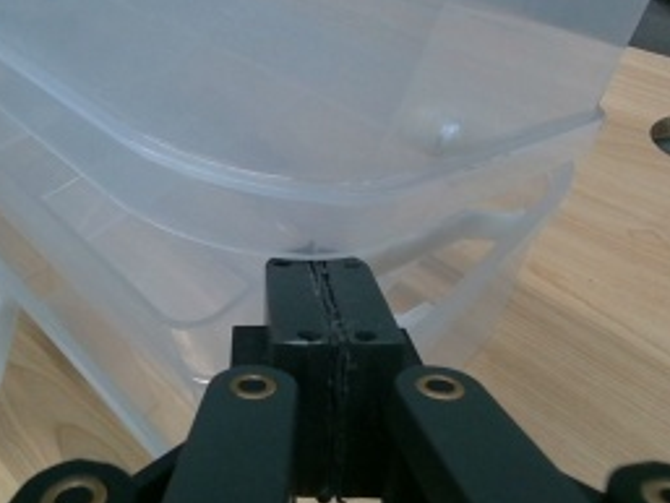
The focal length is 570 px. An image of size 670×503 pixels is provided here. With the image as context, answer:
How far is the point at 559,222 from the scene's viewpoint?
341 millimetres

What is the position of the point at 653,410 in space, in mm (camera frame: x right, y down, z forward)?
(138, 70, 265)

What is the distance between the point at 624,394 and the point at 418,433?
23.9cm

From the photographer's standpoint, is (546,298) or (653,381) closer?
(653,381)

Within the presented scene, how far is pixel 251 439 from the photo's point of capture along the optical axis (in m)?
0.06

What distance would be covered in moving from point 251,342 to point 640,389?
0.780 feet

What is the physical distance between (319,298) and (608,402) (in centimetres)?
21.7

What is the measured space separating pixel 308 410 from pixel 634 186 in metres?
0.34

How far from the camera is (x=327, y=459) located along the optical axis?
0.272ft

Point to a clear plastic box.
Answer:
(235, 113)

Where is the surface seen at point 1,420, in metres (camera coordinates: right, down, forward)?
(-0.160, 0.082, 0.253)

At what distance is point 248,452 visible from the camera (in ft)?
0.20

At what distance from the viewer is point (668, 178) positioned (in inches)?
14.36

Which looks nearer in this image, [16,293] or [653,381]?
[16,293]

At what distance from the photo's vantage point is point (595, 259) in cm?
32.2

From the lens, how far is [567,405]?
10.46 inches

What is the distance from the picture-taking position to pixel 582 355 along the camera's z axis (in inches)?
11.15

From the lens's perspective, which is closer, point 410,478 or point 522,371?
point 410,478
